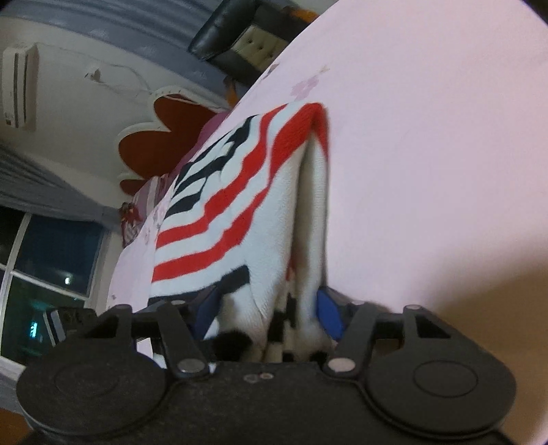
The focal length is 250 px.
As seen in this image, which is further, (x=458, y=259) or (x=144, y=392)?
(x=458, y=259)

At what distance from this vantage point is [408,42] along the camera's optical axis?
0.129 meters

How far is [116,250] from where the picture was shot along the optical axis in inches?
85.78

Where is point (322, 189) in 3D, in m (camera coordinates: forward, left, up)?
(0.162, -0.034, 0.029)

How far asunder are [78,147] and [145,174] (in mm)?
762

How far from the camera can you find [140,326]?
0.075m

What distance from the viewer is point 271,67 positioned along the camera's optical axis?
317 millimetres

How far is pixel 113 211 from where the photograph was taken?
2.190 m

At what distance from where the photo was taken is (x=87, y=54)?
1065mm

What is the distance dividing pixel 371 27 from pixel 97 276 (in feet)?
8.469

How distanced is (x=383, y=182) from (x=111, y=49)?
1.893 meters

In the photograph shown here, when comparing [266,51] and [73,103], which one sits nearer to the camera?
[266,51]

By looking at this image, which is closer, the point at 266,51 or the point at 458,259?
the point at 458,259

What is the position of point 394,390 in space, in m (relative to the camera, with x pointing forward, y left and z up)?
(0.047, -0.029, -0.037)

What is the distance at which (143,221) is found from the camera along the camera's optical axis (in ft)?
5.619

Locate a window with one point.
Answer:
(44, 261)

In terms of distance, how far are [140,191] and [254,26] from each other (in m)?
1.499

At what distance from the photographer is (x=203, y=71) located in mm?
1283
